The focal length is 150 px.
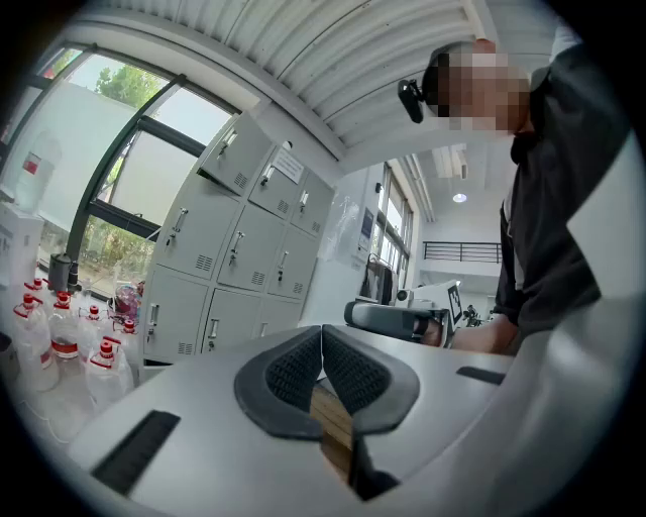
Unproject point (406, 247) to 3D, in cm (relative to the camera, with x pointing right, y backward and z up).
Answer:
(293.2, -491.1, 22.3)

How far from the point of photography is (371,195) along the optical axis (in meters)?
2.58

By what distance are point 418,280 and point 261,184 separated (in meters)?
6.49

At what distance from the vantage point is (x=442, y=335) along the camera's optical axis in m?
0.14

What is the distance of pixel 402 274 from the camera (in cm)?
479.1

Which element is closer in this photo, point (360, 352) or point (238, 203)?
point (360, 352)

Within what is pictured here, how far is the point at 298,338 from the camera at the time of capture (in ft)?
0.29

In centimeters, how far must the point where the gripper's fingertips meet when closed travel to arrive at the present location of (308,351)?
2.9

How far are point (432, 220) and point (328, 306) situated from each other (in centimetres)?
690.8

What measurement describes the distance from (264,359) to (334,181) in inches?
83.79

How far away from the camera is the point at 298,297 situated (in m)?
1.02

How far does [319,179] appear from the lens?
1108 millimetres

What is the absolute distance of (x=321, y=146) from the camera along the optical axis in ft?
5.71

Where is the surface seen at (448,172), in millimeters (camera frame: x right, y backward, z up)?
(4124, -3755, 2684)

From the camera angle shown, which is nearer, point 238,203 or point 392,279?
point 238,203

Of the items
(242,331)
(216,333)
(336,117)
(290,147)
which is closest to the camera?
(216,333)

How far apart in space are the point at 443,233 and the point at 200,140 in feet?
24.58

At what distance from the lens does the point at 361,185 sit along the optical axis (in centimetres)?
236.7

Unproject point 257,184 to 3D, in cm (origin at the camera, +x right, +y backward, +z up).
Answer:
(-36.3, -77.9, 39.6)

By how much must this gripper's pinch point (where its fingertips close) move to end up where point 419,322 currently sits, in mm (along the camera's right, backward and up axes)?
(104, -40, -26)

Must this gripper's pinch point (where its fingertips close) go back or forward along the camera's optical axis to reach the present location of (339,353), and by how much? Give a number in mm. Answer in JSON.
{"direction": "back", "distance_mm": 24}

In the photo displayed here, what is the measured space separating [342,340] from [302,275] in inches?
37.99

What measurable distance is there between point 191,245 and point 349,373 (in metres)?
0.80

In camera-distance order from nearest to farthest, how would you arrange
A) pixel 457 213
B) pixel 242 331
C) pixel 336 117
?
pixel 242 331, pixel 336 117, pixel 457 213

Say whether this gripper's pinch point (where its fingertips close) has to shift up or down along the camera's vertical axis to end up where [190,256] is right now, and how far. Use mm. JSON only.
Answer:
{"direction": "up", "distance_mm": 41}

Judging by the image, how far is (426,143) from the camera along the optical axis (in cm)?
117.8

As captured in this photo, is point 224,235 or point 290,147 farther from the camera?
point 290,147
